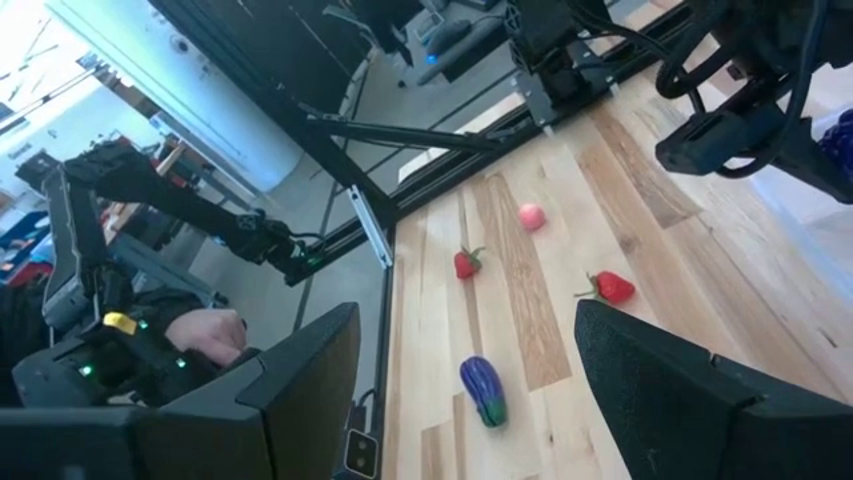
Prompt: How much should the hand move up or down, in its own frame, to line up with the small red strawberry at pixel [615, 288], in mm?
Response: 126mm down

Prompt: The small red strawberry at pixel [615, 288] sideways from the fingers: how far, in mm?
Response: 163mm right

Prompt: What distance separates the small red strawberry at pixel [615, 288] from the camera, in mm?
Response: Around 401mm

